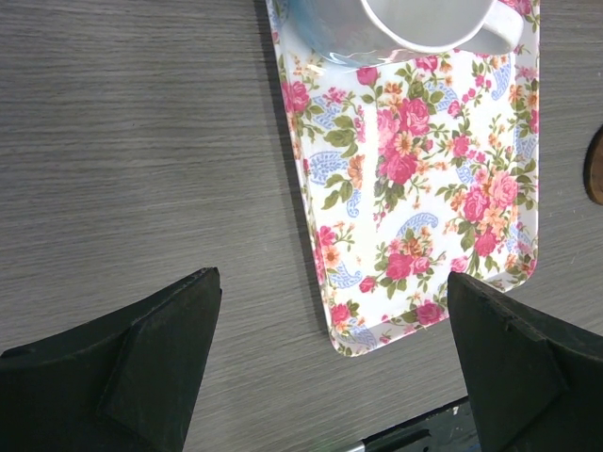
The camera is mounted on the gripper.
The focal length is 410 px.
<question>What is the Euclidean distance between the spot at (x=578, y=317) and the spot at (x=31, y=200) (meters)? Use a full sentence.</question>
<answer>The estimated distance from the spot at (x=31, y=200) to the spot at (x=578, y=317) is 0.516 m.</answer>
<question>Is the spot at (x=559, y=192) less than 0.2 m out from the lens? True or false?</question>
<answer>False</answer>
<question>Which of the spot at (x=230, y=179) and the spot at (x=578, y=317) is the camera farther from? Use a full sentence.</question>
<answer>Measured from the camera, the farther of the spot at (x=230, y=179) and the spot at (x=578, y=317) is the spot at (x=578, y=317).</answer>
